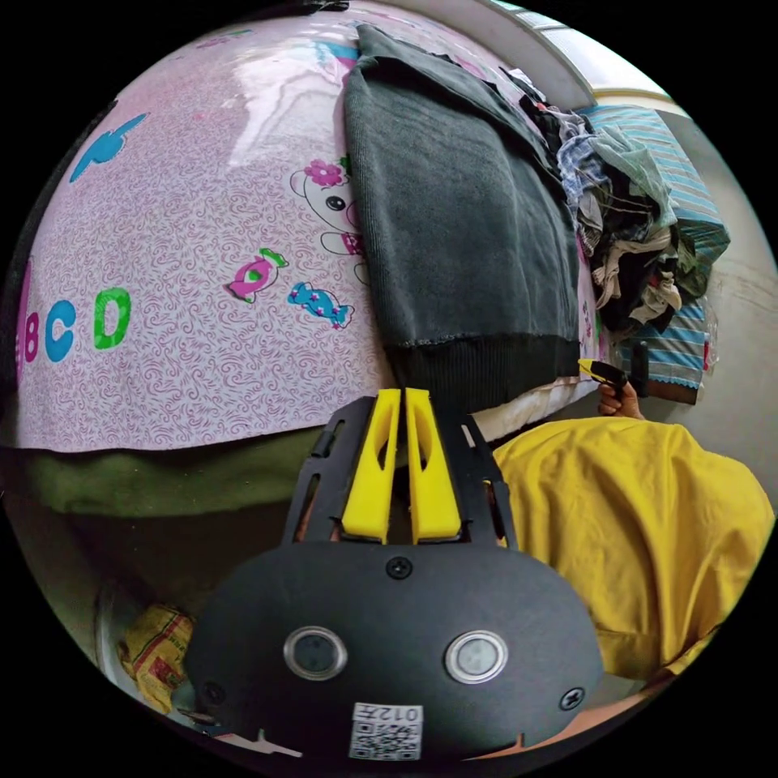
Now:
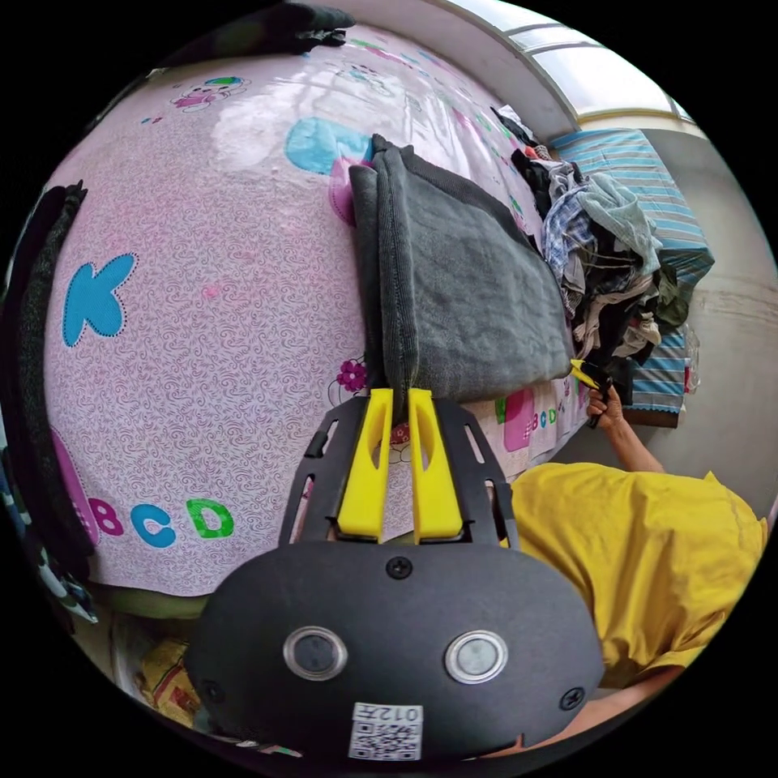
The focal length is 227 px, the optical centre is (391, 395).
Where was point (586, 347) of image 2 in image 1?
[606, 293]
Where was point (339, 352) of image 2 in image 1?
[312, 153]
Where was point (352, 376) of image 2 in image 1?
[322, 172]
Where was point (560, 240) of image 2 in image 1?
[573, 174]
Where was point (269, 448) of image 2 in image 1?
[203, 219]
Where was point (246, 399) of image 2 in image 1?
[199, 177]
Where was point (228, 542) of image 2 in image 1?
[119, 356]
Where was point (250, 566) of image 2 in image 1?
on the gripper
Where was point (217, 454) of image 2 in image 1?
[148, 231]
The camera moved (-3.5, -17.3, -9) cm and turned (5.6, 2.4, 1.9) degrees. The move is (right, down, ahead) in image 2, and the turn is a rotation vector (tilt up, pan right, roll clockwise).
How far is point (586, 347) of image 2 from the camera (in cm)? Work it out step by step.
Same point in image 1: (606, 293)
Lens distortion: too large to triangulate
Depth by eye ≈ 78.6 cm
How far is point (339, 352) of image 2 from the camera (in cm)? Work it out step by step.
Same point in image 1: (312, 153)
Lens distortion: too large to triangulate
Depth by eye ≈ 24.5 cm
